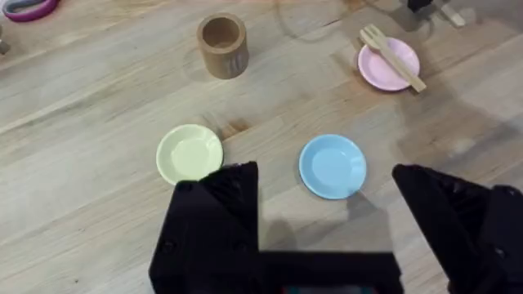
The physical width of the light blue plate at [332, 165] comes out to 79 mm.
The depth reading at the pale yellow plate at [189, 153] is 363 mm.
